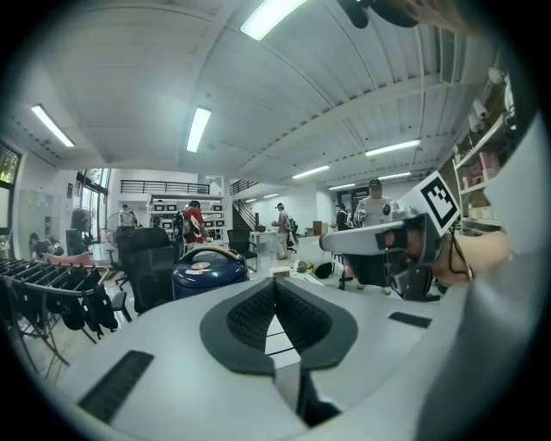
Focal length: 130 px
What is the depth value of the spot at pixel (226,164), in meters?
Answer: 3.709 meters
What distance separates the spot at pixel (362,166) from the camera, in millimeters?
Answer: 3892 millimeters
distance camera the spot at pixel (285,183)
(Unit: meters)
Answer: 5.317 meters
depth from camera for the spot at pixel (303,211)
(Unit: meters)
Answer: 5.434 meters
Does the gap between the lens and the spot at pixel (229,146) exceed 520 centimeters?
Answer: No
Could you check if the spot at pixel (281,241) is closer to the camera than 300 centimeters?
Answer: No
